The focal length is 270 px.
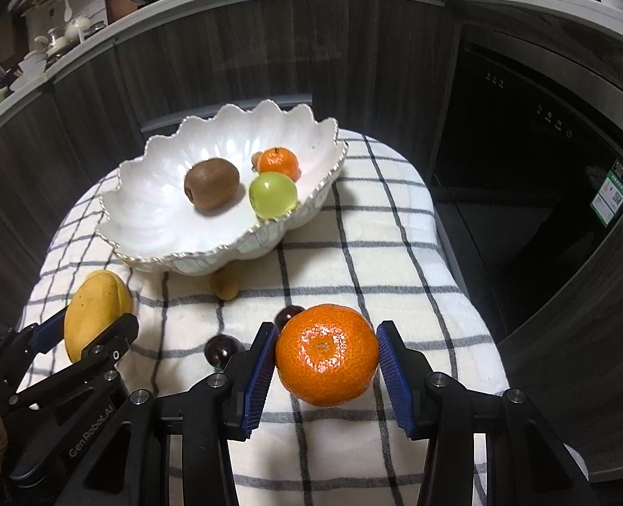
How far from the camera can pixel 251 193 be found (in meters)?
0.253

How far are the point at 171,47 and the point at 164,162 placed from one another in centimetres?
53.7

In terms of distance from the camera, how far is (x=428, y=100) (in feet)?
2.194

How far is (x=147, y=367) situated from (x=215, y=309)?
0.275 feet

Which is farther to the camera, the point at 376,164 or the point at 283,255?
the point at 376,164

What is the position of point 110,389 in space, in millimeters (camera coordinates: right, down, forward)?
(-89, 58, 83)

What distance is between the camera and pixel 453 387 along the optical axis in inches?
2.54

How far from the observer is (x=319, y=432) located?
15.7 centimetres

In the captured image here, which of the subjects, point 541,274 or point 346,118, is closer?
point 541,274

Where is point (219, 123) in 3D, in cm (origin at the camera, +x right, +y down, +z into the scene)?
(-13.9, -19.1, 35.6)

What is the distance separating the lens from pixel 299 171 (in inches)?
12.22

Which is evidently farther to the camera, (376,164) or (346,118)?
(346,118)

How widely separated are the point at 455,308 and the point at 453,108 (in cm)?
68.0

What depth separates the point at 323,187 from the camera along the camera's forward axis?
20.7 cm

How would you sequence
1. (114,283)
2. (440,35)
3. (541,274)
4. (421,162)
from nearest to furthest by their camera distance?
(114,283) < (541,274) < (440,35) < (421,162)

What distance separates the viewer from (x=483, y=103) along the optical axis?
18.39 inches

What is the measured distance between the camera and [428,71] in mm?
596

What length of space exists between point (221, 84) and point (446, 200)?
2.513 ft

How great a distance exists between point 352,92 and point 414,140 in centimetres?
26.0

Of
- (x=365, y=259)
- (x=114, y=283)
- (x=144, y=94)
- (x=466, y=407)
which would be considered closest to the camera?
(x=466, y=407)

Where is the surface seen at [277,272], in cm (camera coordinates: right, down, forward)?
(-3.1, 1.8, 24.7)

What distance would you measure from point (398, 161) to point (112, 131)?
38.16 inches

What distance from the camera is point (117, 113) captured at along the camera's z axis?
0.665 m
